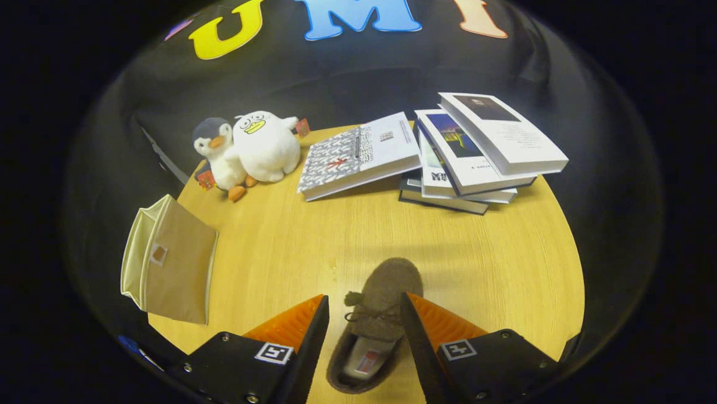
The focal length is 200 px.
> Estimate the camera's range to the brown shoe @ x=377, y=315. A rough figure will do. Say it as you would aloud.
One hundred ninety-nine millimetres.
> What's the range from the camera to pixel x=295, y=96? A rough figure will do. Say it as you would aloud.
Five hundred sixty-eight millimetres.
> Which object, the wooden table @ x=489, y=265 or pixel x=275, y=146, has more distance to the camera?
Pixel x=275, y=146.
